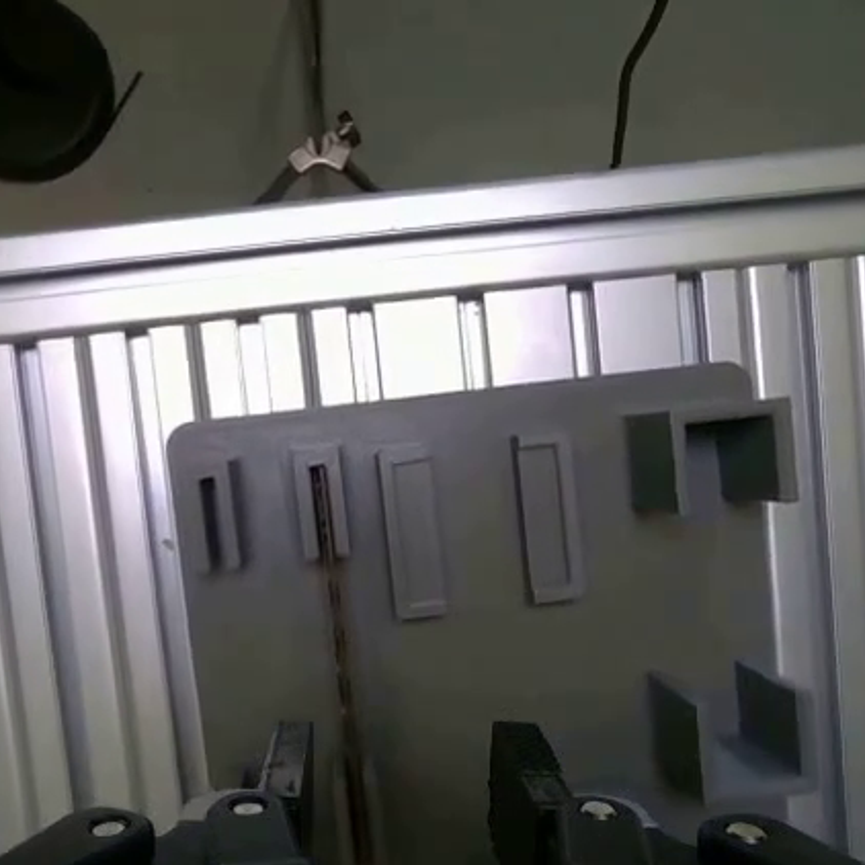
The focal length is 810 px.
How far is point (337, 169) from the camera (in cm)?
90.5
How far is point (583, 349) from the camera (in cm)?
29.0
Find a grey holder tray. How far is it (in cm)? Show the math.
Location: (548, 544)
Opposite edges: (201, 709), (772, 644)
Size in the image = sqrt((772 - 201)^2 + (709 - 644)^2) = 575 px
Actual size ≈ 20.5 cm
Depth = focal length * actual size / size in the image = 810 * 20.5 / 575 = 28.9 cm
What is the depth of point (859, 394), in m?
0.291
